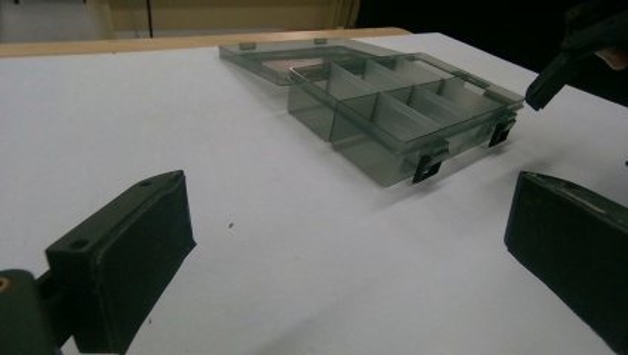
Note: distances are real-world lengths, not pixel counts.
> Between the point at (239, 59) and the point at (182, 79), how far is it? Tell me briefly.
Somewhere around 66 mm.
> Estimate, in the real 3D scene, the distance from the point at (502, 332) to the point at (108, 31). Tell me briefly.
I get 1654 mm.
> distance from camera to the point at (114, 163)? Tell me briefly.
Looks like 213 mm.
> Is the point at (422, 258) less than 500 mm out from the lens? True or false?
True
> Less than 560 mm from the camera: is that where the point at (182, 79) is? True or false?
True
